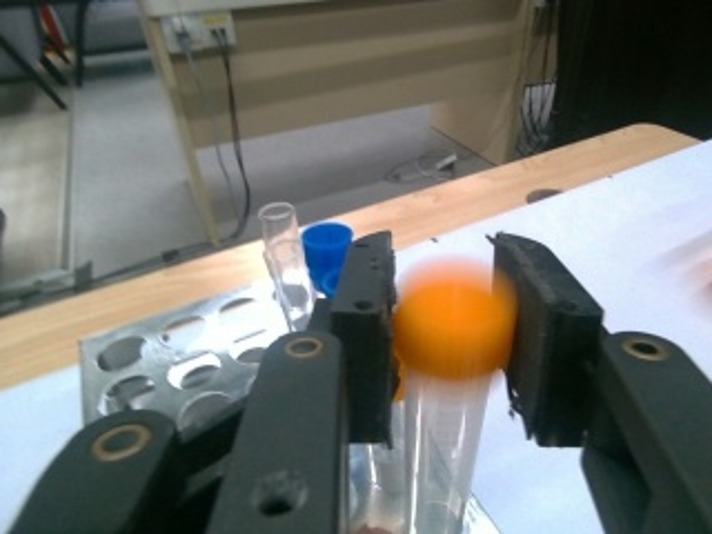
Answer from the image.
Seen from the camera, the spot at column 116, row 61 lies further off than the spot at column 279, row 110 by about 7.9 feet.
From the viewpoint of this photo, the spot at column 361, row 101 is 5.2 feet away.
The estimated depth of the spot at column 34, row 377 from the camera is 1.0 feet.
The spot at column 192, row 199 is at a depth of 6.3 feet.
Looking at the spot at column 43, row 205 and the spot at column 561, row 110, the one further back is the spot at column 43, row 205.
